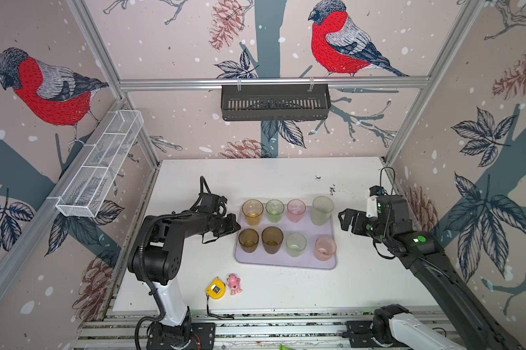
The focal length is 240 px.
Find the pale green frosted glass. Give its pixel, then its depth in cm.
(321, 206), 93.1 cm
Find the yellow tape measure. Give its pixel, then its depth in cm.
(217, 288), 81.2 cm
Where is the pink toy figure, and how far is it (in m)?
(234, 283), 0.830 m
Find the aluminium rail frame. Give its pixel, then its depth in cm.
(287, 343), 73.5 cm
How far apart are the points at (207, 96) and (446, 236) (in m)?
1.053
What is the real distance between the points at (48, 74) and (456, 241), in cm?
135.5
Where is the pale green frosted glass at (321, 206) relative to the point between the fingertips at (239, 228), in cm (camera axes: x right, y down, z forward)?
31.5, -9.3, -5.2
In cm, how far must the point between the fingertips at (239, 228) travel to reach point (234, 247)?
8.5
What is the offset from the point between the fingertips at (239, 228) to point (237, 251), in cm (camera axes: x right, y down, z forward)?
-0.3, 7.4, -6.8
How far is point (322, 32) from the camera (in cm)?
84.0
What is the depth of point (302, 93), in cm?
95.4
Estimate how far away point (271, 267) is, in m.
0.886
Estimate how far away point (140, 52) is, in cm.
86.3
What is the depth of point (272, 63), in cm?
91.7
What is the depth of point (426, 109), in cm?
100.6
